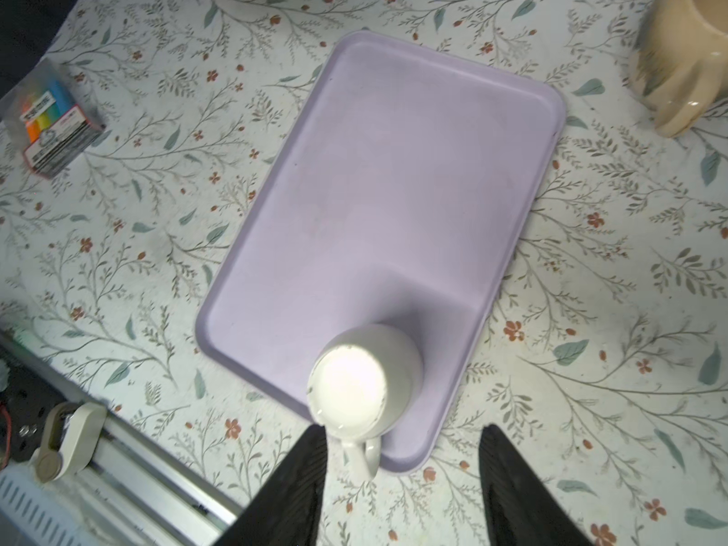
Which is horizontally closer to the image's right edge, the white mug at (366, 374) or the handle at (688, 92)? the handle
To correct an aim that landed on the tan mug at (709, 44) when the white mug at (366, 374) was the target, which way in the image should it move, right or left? left
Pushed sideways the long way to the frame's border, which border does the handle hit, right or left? left
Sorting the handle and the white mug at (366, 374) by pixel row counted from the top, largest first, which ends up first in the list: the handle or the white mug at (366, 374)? the white mug
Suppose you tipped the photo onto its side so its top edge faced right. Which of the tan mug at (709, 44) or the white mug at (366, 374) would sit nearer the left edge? the white mug
